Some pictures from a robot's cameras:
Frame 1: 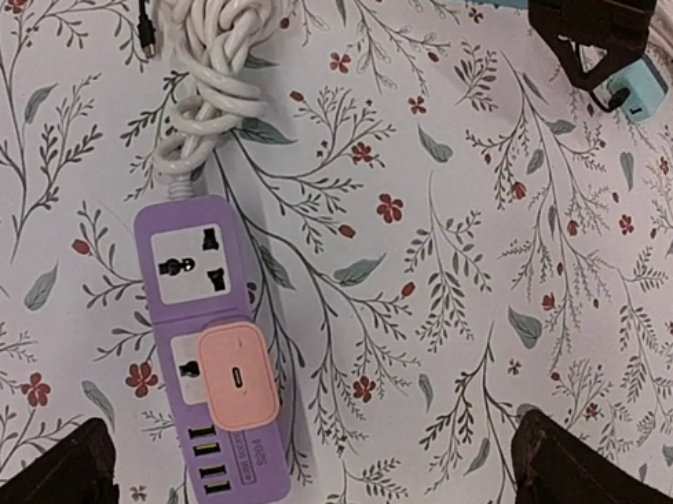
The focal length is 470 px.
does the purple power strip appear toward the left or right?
Left
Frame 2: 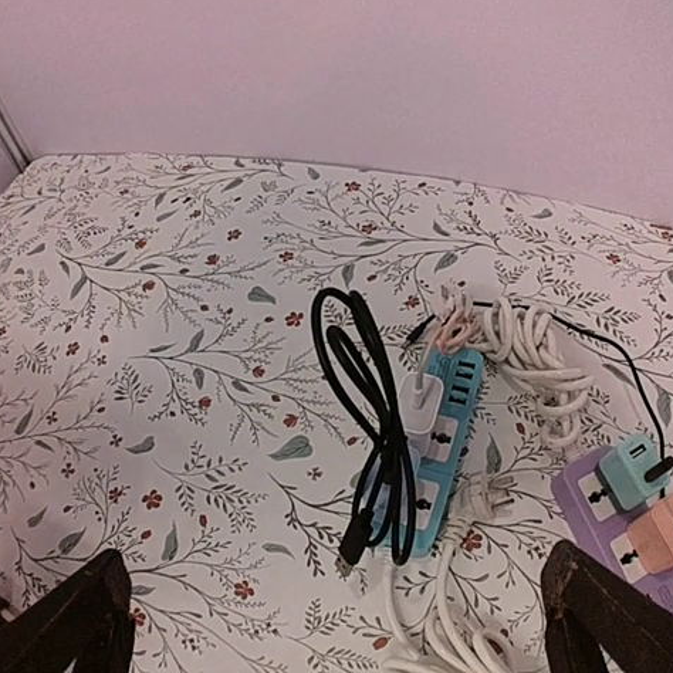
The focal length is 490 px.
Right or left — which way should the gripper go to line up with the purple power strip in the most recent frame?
Right
